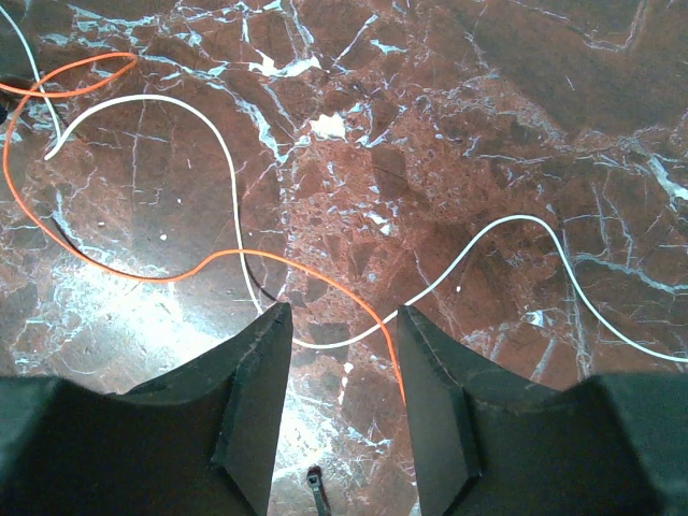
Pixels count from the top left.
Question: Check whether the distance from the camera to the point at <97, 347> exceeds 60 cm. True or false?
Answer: false

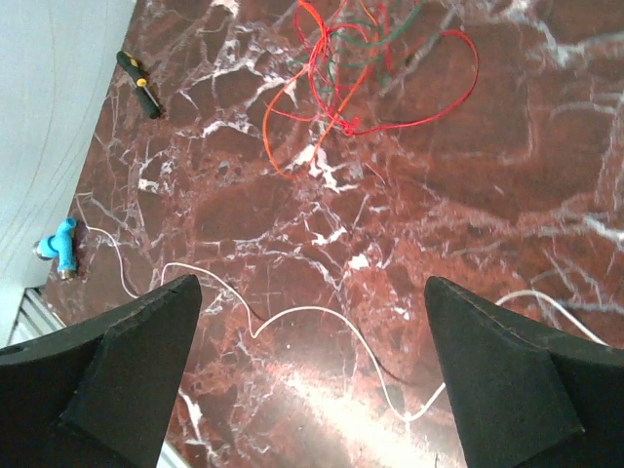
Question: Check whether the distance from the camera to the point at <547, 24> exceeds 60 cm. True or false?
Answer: false

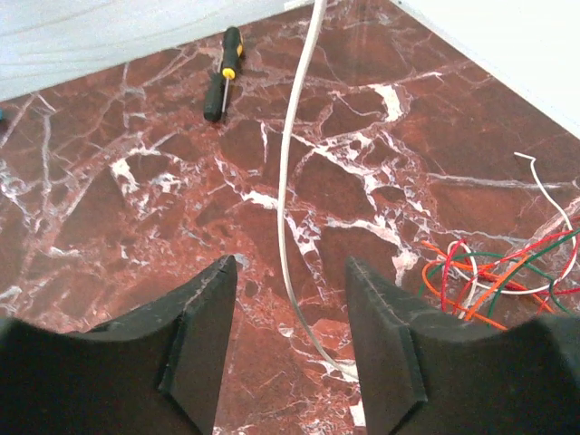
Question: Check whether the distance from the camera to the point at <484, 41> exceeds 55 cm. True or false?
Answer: false

